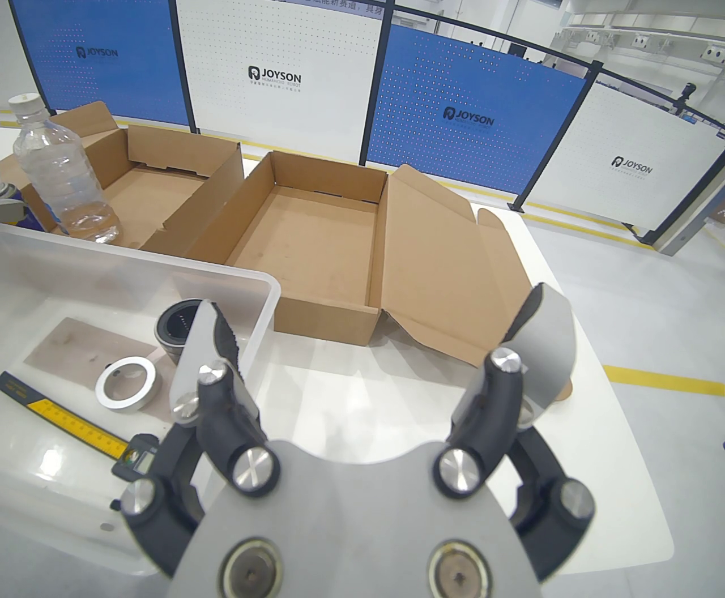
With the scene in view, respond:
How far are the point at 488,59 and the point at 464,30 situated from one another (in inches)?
10.01

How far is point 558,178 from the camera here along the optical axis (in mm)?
2223

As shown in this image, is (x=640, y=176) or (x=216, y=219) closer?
(x=216, y=219)

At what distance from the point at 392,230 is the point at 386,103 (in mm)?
2122

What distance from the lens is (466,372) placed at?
0.315 m

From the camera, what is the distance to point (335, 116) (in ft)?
6.950

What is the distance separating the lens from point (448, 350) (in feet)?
0.842

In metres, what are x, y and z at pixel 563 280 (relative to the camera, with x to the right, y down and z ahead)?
(1.348, -0.054, 1.772)

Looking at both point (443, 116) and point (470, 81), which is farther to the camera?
point (443, 116)

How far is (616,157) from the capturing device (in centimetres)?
201.8

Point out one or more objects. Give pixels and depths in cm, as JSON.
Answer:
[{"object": "cylinder", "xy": [176, 330], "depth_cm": 22.7}]

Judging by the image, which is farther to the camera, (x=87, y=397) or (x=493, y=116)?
(x=493, y=116)

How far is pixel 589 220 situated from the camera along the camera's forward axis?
2.480 meters

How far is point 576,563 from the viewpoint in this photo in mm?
205

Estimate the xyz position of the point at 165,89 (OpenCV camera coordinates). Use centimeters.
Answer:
(-160.4, -162.5, 206.6)

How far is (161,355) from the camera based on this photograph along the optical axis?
0.267 m

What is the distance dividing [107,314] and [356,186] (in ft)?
1.346

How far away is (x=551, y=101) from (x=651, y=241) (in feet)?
5.708
